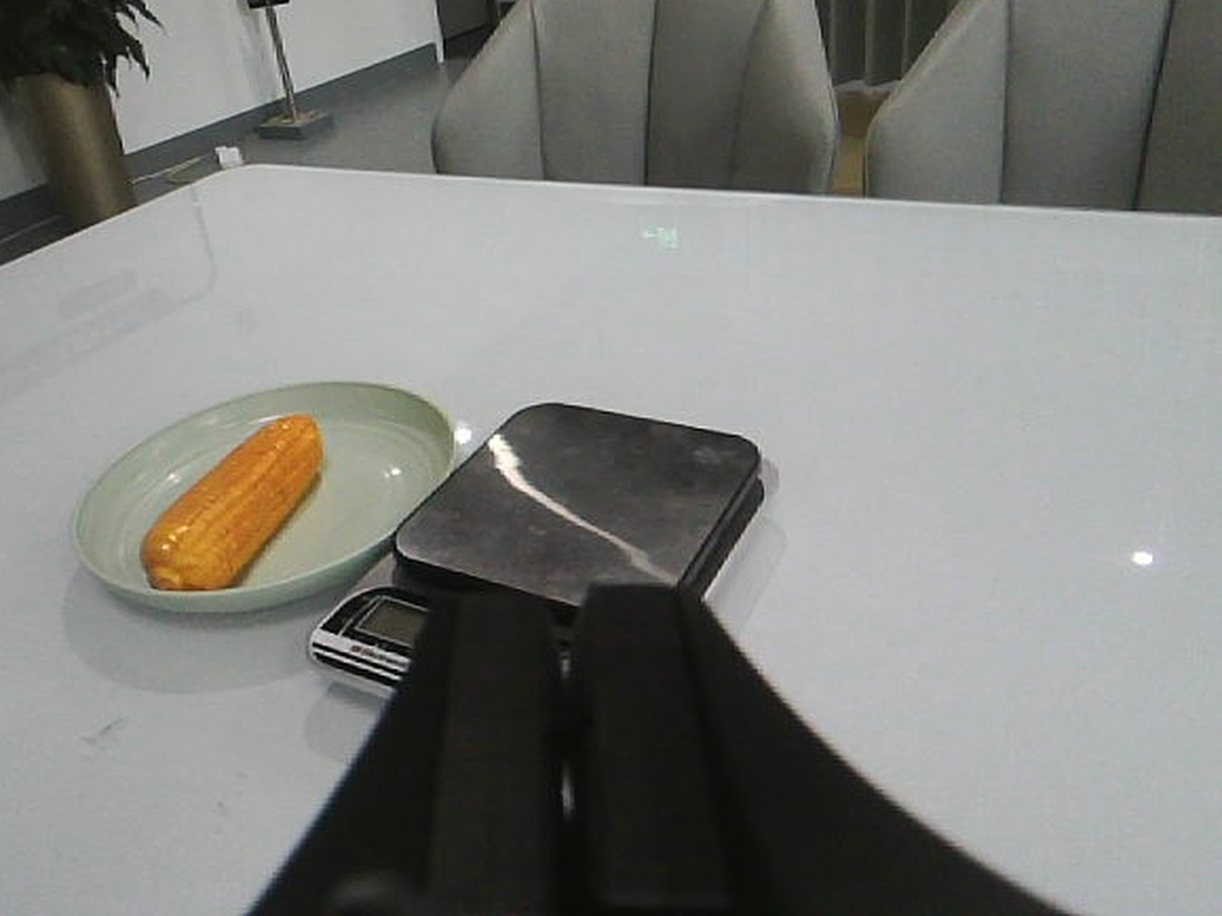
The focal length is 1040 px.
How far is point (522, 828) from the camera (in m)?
0.076
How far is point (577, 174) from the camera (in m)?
1.298
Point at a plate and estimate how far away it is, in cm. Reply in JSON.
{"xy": [389, 440], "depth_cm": 60.0}
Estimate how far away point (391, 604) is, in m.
0.448
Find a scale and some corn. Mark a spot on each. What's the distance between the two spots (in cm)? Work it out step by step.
Scale: pixel (577, 499), depth ≈ 47.6 cm
Corn: pixel (212, 535), depth ≈ 48.6 cm
Offset in the image plane ≈ 17.1 cm
Depth offset = 48.6 - 47.6 = 1.0 cm
Total distance = √(offset in the image plane² + depth offset²) = √(17.1² + 1.0²) = 17.1 cm
